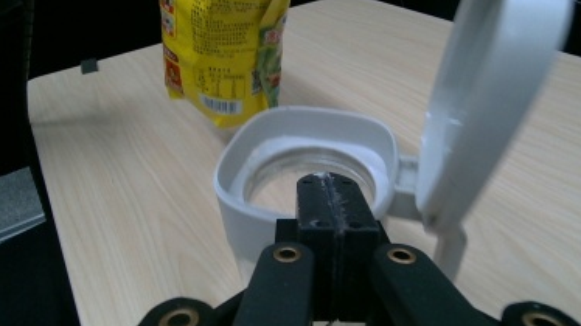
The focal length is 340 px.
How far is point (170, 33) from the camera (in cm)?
26.3
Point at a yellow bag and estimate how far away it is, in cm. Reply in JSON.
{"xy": [222, 22], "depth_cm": 24.1}
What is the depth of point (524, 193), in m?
0.264
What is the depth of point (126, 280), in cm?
22.4
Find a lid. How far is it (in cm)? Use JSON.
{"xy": [511, 25], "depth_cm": 6.6}
